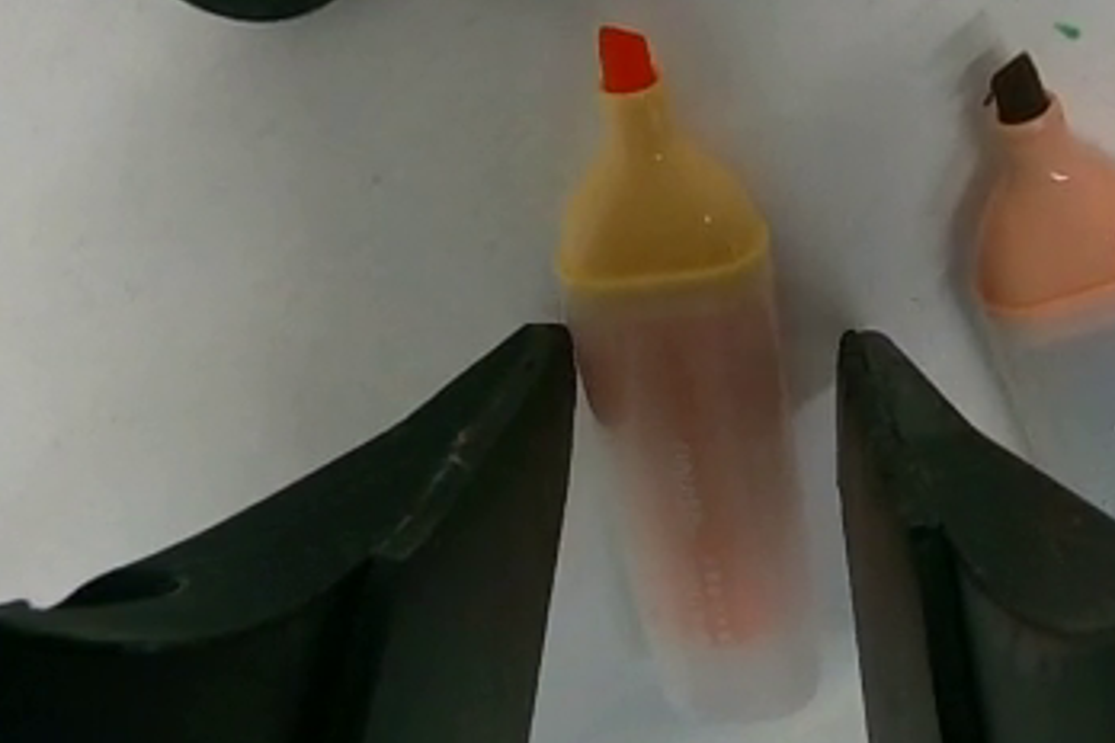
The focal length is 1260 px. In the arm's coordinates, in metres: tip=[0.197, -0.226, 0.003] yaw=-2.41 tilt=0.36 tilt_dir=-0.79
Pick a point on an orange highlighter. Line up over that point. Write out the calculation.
Orange highlighter: at (664, 273)
Where the gripper would land: (700, 348)
Gap right in the picture ≈ -0.002 m
Gap up in the picture ≈ 0.017 m
Picture right, in the arm's axes = (cos(yaw), sin(yaw)) = (cos(-2.41), sin(-2.41)) = (-0.744, -0.668)
Picture up, in the arm's axes = (-sin(yaw), cos(yaw)) = (0.668, -0.744)
Move = gap right × picture right + gap up × picture up = -0.002 × (-0.744, -0.668) + 0.017 × (0.668, -0.744) = (0.013, -0.011) m
Target = tip + move = (0.197, -0.226) + (0.013, -0.011) = (0.210, -0.237) m
Distance to move = √(0.013² + (-0.011)²) = 0.017 m
Lined up to begin with (within 0.02 m)? 0.017 < 0.02, so yes
